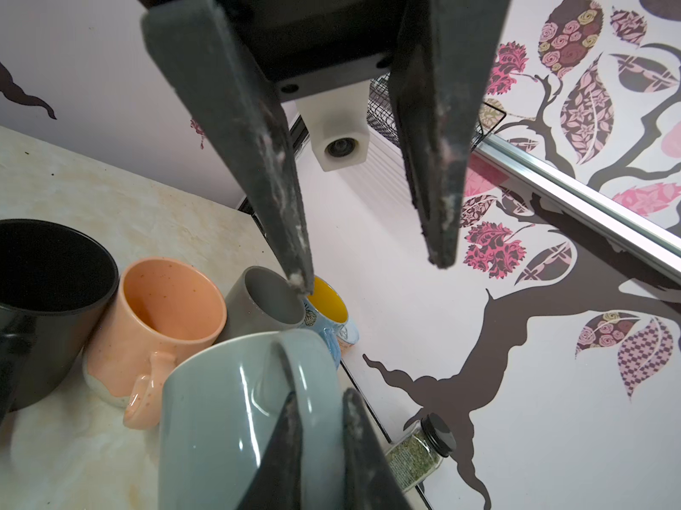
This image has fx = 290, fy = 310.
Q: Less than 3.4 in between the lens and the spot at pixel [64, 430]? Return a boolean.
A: false
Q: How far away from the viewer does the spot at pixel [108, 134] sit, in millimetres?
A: 475 mm
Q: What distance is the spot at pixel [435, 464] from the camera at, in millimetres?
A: 346 mm
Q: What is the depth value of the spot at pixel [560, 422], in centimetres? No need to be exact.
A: 40 cm
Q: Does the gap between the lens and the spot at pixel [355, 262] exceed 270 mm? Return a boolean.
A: true
